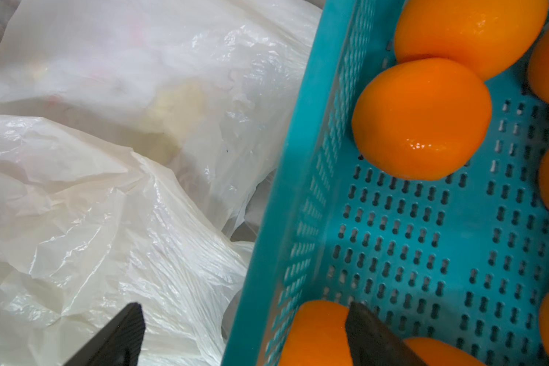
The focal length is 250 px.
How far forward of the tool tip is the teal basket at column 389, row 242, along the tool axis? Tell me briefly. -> 8.0 cm from the fingertips.
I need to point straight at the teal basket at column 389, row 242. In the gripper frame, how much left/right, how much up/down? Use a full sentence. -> The gripper should go 10.6 cm to the right and 3.4 cm down.
